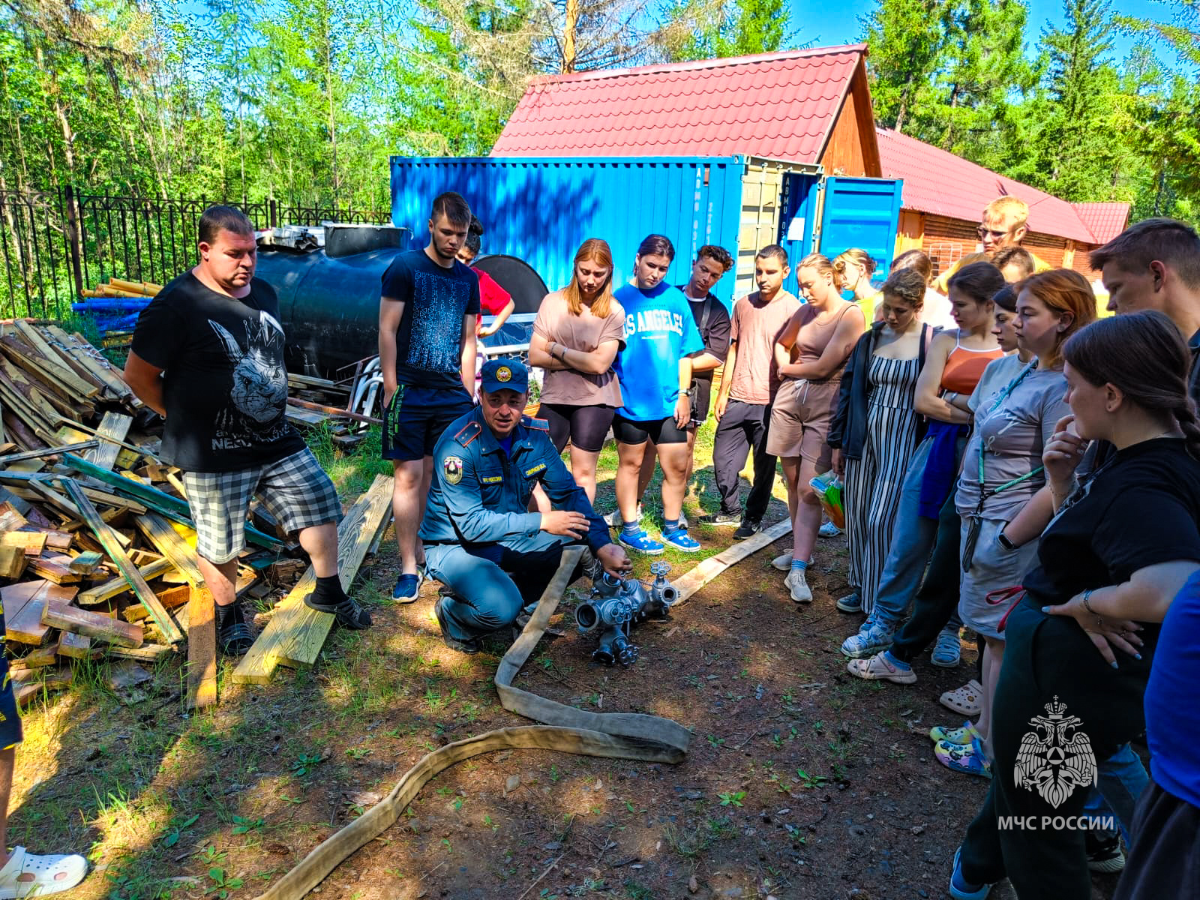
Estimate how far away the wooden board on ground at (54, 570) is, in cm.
365.0
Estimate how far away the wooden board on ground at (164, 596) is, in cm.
397.7
